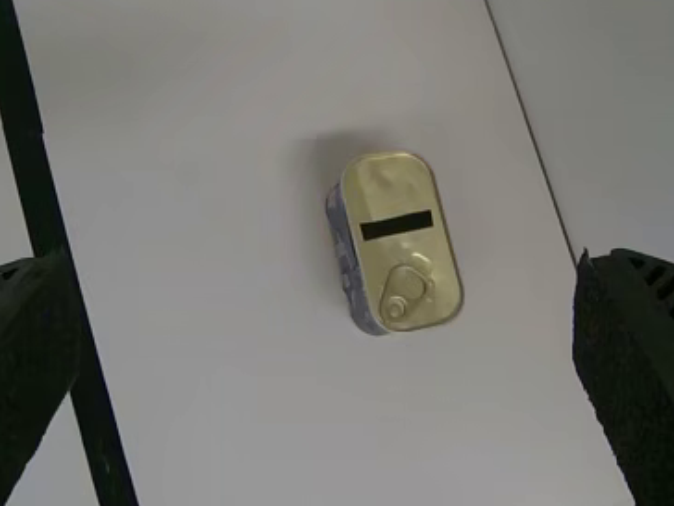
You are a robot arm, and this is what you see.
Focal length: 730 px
<question>Let me know whether the spot at pixel (428, 477) is farther from the camera than 60 centimetres.</question>
<answer>Nope.</answer>
<question>Which lies at the greater depth: the spot at pixel (263, 456) or the spot at pixel (474, 123)?</question>
<answer>spot at pixel (474, 123)</answer>
<question>Where along the depth axis is the spot at pixel (124, 386), counting from the camera (cm)?</question>
<answer>39.4</answer>
<question>Depth to the spot at pixel (191, 164), please. (in cm)</question>
<answer>42.6</answer>
